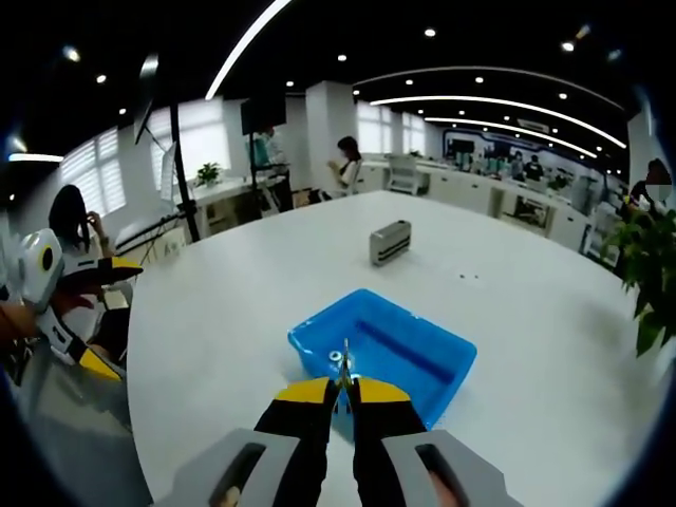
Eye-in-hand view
Tell me the distance from the camera to the spot at (307,257). A rough figure will do.
Looks like 49cm.
Tell me the distance from the viewpoint to the spot at (391,172). A rough figure will do.
I'd say 284cm.
Nearer to camera: the blue container at (396,354), or the spot at (327,148)?
That's the blue container at (396,354).
Who's closer to the camera, the spot at (323,287) or the spot at (470,155)?
The spot at (323,287) is nearer.
If I drew a straight line from the spot at (383,222) to the blue container at (396,354), how long would it be? A rough figure will do.
Looks like 50cm.
The spot at (383,222) is how far from the camera? A rough figure will do.
It's roughly 68cm from the lens.
Distance from the spot at (391,172) to the spot at (323,287)? A rough figure will do.
The distance is about 291cm.
How much is the distance from the spot at (307,257) to the spot at (470,155)? A rough figure will do.
~563cm
